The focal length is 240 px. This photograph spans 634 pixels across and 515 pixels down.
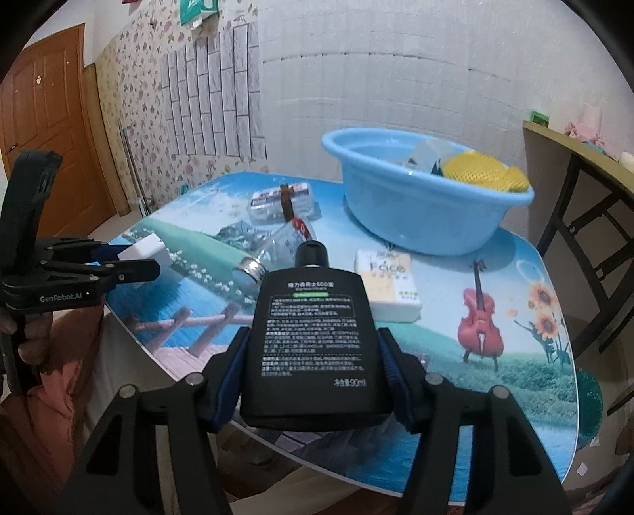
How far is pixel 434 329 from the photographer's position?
166mm

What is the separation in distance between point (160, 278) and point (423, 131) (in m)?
0.755

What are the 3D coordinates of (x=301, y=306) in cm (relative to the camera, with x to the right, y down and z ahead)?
(-0.6, 1.9, 11.8)

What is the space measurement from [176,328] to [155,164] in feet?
5.030

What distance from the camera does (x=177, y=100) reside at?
84.6 cm

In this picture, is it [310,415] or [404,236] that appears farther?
[404,236]

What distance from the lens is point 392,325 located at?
170mm

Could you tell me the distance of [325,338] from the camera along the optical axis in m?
0.104

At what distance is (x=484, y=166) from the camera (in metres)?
0.172

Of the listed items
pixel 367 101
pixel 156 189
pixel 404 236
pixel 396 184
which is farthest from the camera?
pixel 156 189

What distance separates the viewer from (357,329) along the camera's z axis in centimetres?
10.8

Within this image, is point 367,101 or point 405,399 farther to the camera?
point 367,101

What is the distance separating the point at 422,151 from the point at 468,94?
558 mm

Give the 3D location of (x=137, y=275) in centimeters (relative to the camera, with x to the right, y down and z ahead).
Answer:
(-14.1, 0.7, 15.7)

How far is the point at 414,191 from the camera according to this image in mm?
174

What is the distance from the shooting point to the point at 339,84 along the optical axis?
1.986 ft

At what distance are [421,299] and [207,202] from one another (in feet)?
1.090

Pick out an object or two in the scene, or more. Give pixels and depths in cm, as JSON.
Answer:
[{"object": "yellow sponge", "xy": [484, 170], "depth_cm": 17.0}, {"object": "blue basin", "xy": [420, 210], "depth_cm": 18.8}, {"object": "flat black bottle", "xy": [313, 341], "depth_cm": 10.2}]
